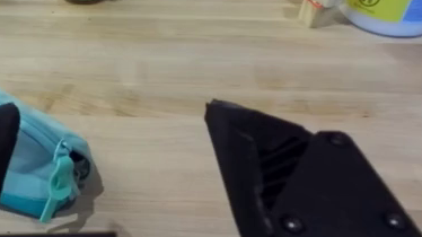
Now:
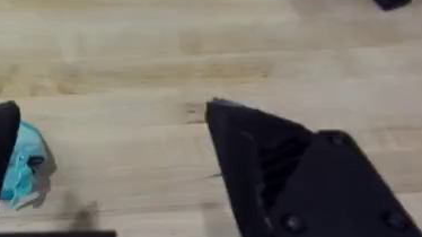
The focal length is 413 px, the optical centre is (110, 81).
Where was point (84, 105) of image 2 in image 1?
[141, 128]
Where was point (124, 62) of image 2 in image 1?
[191, 91]
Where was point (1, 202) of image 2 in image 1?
[31, 222]
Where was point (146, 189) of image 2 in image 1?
[216, 227]
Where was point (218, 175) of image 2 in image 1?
hidden
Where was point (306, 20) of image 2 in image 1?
[408, 66]
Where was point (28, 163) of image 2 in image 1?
[71, 160]
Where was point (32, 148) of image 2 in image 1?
[77, 142]
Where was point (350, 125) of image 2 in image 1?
out of view
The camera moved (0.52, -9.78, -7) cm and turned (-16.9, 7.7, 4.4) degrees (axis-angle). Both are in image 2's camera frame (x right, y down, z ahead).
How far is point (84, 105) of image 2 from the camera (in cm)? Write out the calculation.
Same point in image 1: (141, 128)
Lens distortion: small
Corrected for the turn = (141, 128) rotated by (16.9, -7.7, -4.4) degrees = (84, 5)
Parallax in y = 5 - 105 = -100 px
Pixels from centre = 5 - 81 = -76 px
Depth = (focal length * move down - pixels from centre * move ahead) / parallax = (413 * (-9.78) - (-76) * (-7)) / (-100) = (-4039.14 - 532) / (-100) = -4571.14 / (-100) = 45.7 cm
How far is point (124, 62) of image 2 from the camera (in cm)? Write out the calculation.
Same point in image 1: (191, 91)
Lens distortion: small
Corrected for the turn = (191, 91) rotated by (16.9, -7.7, -4.4) degrees = (132, -37)
Parallax in y = -37 - 62 = -99 px
Pixels from centre = -37 - 81 = -118 px
Depth = (focal length * move down - pixels from centre * move ahead) / parallax = (413 * (-9.78) - (-118) * (-7)) / (-99) = (-4039.14 - 826) / (-99) = -4865.14 / (-99) = 49.1 cm
